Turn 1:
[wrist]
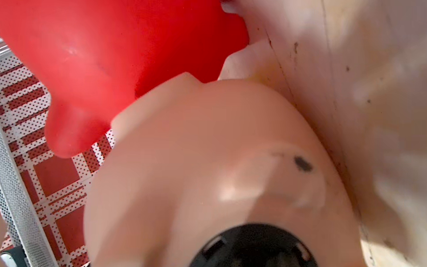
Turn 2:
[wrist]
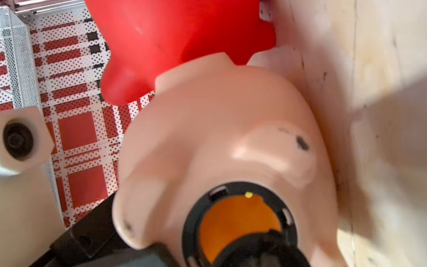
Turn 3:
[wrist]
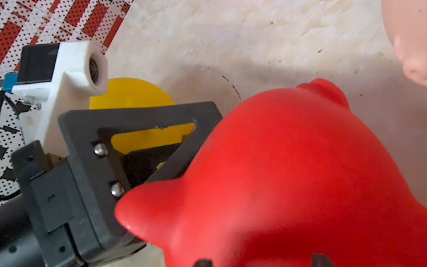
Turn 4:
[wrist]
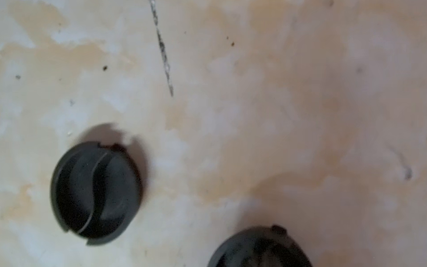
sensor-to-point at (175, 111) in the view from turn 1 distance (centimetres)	10.1
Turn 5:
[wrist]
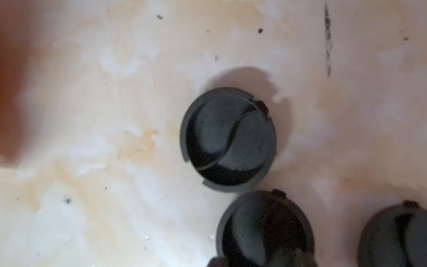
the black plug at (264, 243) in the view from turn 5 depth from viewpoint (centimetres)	11.5
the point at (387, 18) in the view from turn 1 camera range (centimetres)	6.0
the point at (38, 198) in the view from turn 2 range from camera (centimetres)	20.0
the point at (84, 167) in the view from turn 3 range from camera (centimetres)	15.5
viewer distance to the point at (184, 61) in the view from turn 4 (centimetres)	12.1
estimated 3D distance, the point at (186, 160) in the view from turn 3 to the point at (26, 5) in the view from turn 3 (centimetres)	56.4
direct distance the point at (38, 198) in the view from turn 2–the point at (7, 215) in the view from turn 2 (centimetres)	2.1
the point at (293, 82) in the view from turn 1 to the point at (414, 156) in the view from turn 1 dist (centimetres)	6.4
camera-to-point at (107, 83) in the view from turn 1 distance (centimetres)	12.8
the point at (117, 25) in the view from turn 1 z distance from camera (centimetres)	11.8
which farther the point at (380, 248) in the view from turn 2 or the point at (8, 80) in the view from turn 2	point at (8, 80) in the view from turn 2
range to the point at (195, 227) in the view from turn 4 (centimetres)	12.1
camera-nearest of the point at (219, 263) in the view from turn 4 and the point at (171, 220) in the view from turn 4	point at (219, 263) in the view from turn 4
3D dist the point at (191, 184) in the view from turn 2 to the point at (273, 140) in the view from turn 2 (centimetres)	3.4
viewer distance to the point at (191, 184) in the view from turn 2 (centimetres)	11.2
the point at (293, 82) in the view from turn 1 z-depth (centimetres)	12.9
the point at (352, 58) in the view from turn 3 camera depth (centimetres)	22.1
